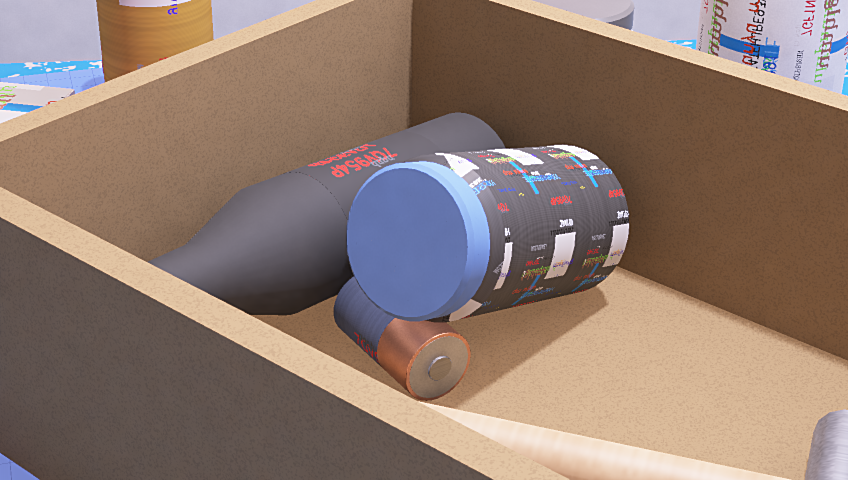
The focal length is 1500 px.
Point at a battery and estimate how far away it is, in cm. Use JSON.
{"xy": [404, 345], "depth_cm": 63.1}
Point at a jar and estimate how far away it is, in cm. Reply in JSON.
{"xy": [485, 231], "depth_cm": 60.0}
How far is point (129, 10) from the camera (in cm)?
77.0
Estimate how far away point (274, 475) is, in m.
0.487
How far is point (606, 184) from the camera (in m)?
0.683
